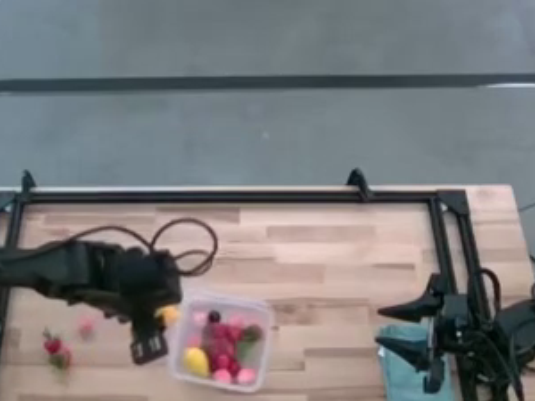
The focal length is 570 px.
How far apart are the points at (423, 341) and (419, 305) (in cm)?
6.5
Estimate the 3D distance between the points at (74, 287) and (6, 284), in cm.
8.4
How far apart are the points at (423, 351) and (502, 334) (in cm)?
10.5
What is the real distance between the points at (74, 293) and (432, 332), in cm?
53.0
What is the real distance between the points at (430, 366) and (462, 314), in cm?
8.5
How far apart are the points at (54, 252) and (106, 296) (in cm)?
8.7
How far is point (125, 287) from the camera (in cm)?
76.5
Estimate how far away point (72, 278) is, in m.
0.714
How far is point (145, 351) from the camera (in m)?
0.849
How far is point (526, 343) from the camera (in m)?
0.744
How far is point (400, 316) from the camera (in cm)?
89.5
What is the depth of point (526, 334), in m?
0.742
